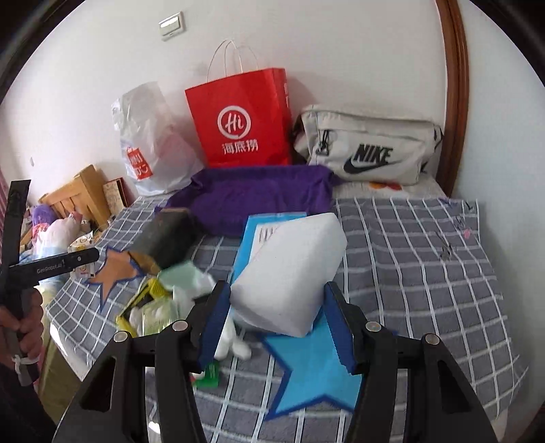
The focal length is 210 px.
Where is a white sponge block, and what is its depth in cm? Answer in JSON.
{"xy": [277, 292], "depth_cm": 10.4}
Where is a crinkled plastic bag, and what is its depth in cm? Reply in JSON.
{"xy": [159, 160], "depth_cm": 45.4}
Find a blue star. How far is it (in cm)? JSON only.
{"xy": [315, 377], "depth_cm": 18.1}
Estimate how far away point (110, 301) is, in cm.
28.2
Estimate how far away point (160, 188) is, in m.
0.53
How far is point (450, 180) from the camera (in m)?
0.48
